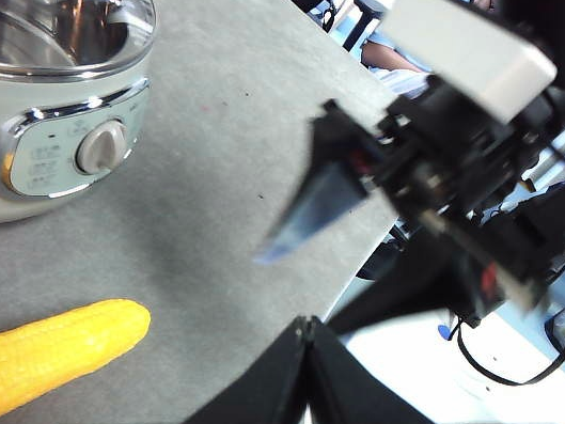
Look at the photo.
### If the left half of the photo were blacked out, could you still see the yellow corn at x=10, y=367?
no

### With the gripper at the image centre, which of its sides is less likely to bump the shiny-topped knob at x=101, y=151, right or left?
right

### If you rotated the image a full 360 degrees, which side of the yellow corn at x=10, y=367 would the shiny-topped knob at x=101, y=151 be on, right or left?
right

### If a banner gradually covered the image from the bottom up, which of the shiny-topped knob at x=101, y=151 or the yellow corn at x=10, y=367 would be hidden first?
the yellow corn

